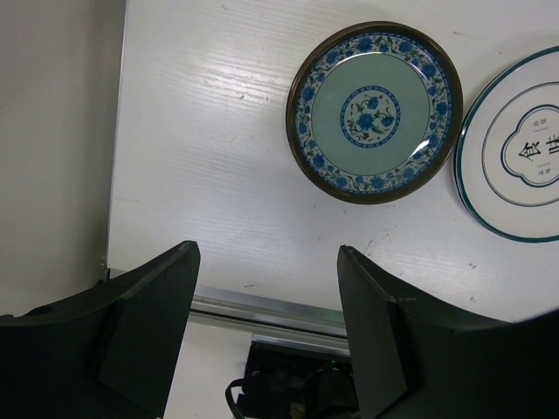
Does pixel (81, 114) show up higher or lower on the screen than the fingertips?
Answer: Higher
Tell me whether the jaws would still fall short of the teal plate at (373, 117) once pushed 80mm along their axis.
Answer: Yes
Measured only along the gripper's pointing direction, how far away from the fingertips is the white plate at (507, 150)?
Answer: 17.2cm
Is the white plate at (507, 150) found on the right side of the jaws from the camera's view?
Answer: Yes
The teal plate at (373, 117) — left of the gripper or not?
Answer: No
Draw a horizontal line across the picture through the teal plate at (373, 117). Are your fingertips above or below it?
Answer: Below
